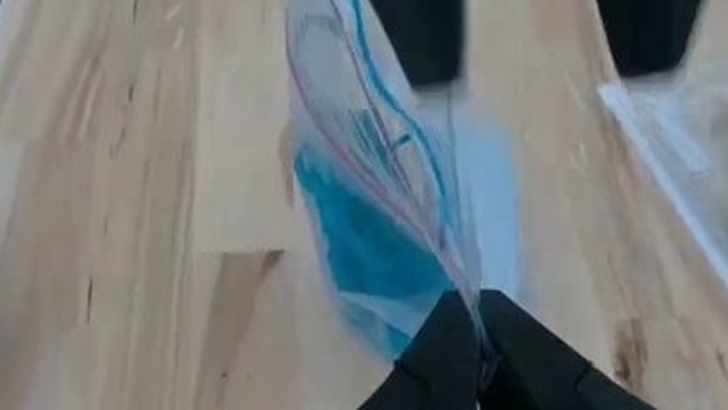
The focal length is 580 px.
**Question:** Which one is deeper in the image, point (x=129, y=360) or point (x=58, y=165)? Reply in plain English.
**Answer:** Point (x=58, y=165) sits farther back.

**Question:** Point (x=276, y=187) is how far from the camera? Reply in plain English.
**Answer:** It's 27.3 cm away.

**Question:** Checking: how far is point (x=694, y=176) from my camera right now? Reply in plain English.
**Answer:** Point (x=694, y=176) sits about 27.8 cm away.

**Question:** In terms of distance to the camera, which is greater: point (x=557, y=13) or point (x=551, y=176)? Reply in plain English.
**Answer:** It would be point (x=557, y=13).

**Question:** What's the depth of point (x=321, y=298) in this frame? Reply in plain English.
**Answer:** Close to 25.0 cm.

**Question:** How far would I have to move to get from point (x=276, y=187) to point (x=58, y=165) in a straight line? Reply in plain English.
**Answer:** Straight line: 9.6 cm.

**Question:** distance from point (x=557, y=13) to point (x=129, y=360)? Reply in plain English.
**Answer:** Approximately 27.9 cm.

